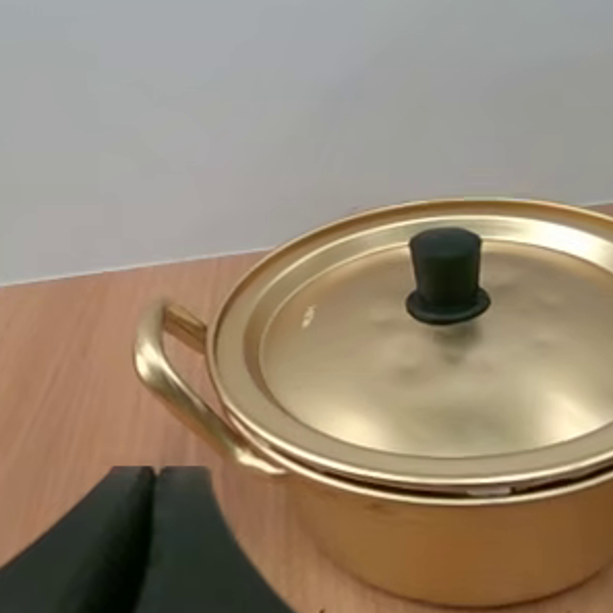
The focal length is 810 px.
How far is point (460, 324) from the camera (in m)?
0.26
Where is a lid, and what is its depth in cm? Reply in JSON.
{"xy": [541, 361], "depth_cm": 24.4}
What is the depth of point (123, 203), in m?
0.49
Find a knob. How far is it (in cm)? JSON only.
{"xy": [446, 278], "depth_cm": 25.9}
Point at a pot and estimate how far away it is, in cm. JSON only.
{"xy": [481, 541], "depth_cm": 22.6}
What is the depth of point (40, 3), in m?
0.43
